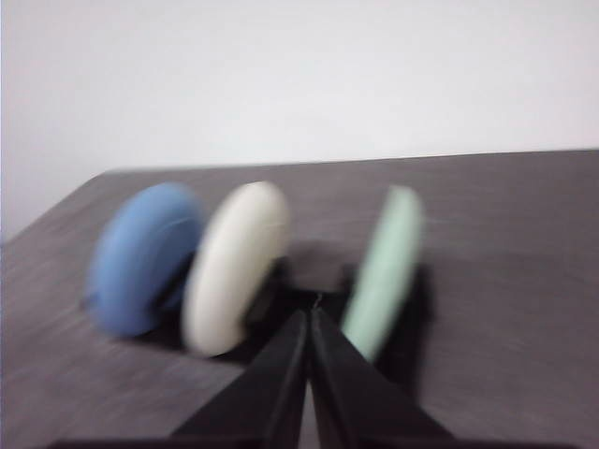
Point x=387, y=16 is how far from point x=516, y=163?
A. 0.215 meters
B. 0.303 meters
B. 0.303 meters
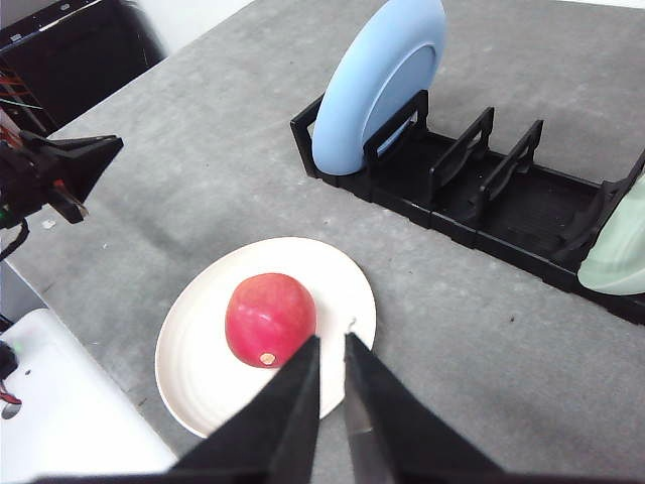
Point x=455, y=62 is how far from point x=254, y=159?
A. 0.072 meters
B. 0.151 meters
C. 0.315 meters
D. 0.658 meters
C. 0.315 meters
